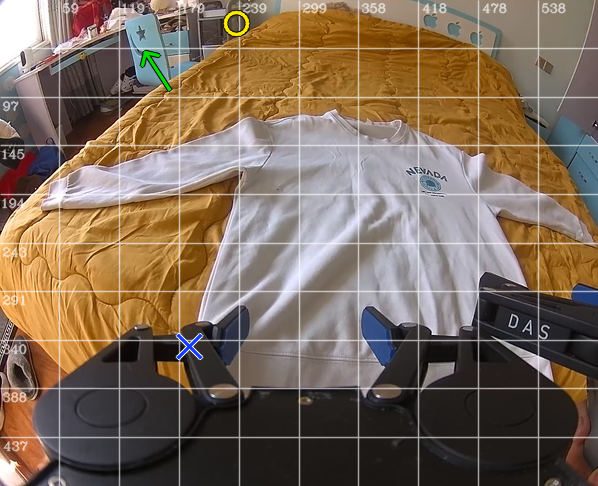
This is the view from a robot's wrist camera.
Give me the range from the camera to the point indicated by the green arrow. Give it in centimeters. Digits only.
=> 90.4
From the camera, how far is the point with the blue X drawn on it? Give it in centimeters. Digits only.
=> 7.8
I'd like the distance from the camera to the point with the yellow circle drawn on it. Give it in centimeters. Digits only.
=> 133.5
